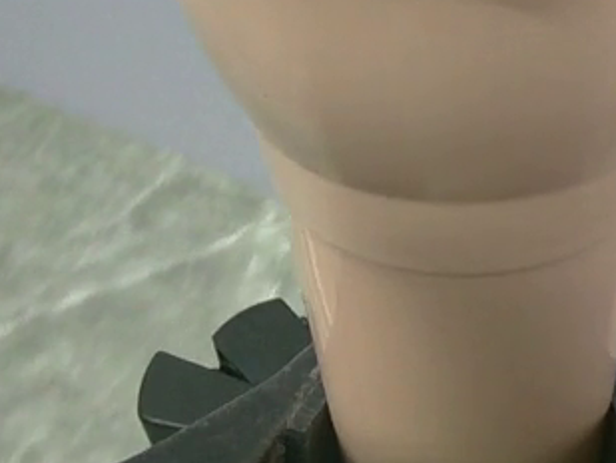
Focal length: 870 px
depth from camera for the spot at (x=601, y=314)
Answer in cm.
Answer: 7.7
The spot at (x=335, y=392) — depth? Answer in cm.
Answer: 9.3
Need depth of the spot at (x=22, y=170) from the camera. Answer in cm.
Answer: 60.1
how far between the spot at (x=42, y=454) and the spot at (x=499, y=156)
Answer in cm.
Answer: 47.6
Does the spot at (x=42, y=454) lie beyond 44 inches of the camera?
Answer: no
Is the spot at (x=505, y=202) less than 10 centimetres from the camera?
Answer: yes
